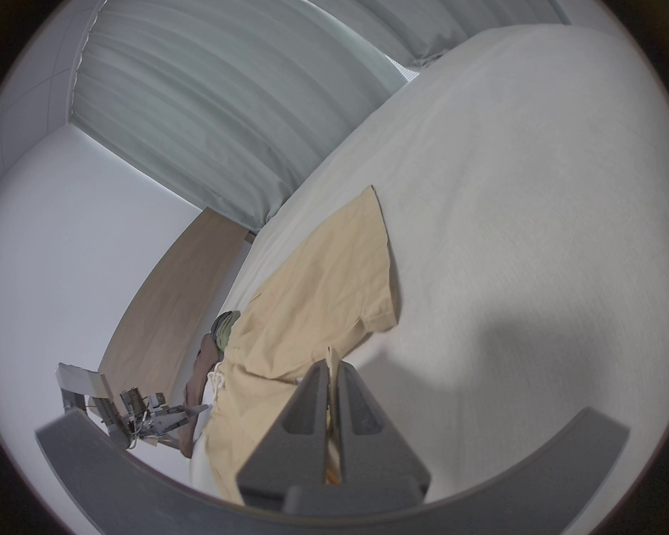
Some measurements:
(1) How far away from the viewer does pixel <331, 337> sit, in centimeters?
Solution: 15.7
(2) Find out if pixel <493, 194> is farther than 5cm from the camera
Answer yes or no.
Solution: Yes
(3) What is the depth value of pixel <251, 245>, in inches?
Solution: 54.7
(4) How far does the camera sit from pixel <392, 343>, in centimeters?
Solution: 12.2
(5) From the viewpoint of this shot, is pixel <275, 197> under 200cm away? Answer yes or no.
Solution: Yes
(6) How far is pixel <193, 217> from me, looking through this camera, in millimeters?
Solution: 1185
